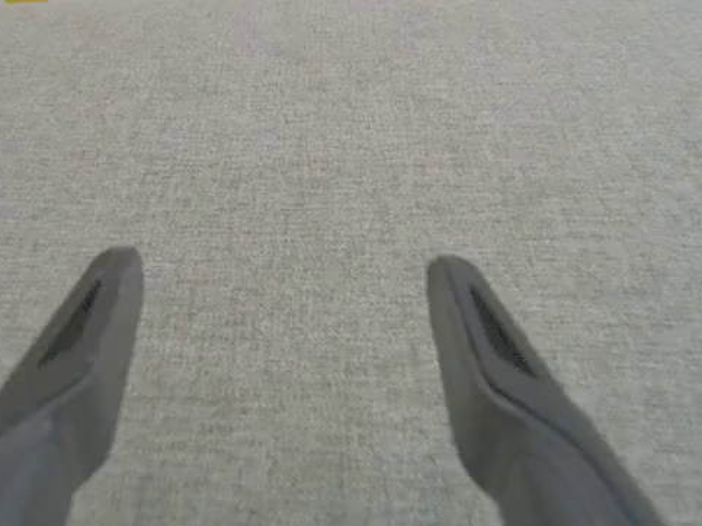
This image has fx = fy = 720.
[request] Which object lies further away from the lens, the point at <115, 297> or the point at <696, 125>? Use a full sentence.
[reply] Of the point at <115, 297> and the point at <696, 125>, the one sitting further away is the point at <696, 125>.
[request] Which of the point at <313, 401> and the point at <26, 272> is the camera farther from? Use a full sentence.
[reply] Looking at the point at <313, 401> and the point at <26, 272>, the one further back is the point at <26, 272>.
[request] how about the point at <291, 90>, is it farther than 500 mm from the camera
[reply] No.
[request] Compute the norm of the vector from the point at <313, 401> to the point at <115, 297>. In millimetres, please. Use a full sentence.
[reply] Between the point at <313, 401> and the point at <115, 297>, the distance is 51 mm.
[request] Could you check which is nearer to the camera, the point at <435, 525> or the point at <179, 132>? Use a full sentence.
[reply] Of the point at <435, 525> and the point at <179, 132>, the camera is closer to the point at <435, 525>.
[request] Report the point-to-point distance between the point at <696, 125> and the point at <179, 132>. In millimetres, please. Use a full sentence.
[reply] The real-world distance between the point at <696, 125> and the point at <179, 132> is approximately 138 mm.
